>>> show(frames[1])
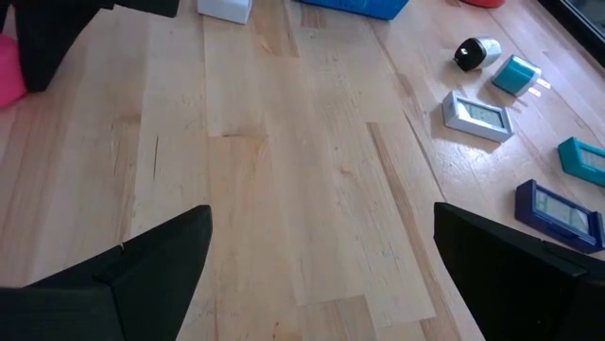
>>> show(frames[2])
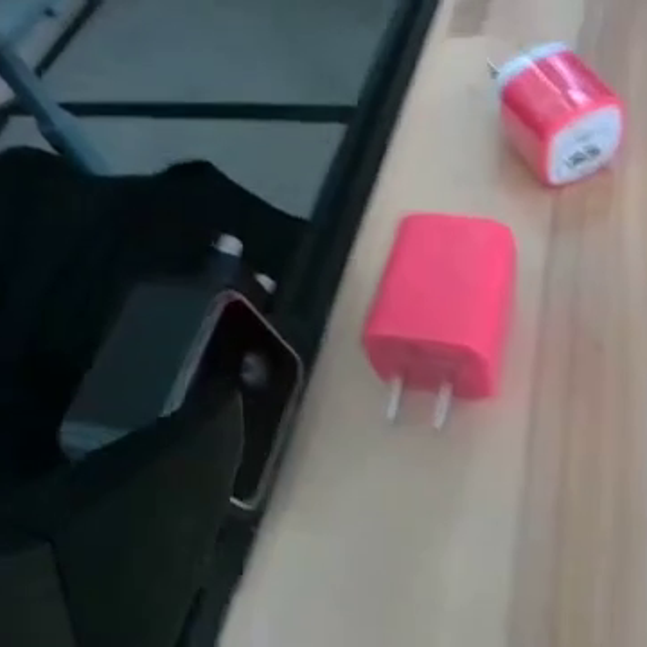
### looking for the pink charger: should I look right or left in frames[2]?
right

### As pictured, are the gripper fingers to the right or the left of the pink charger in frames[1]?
right

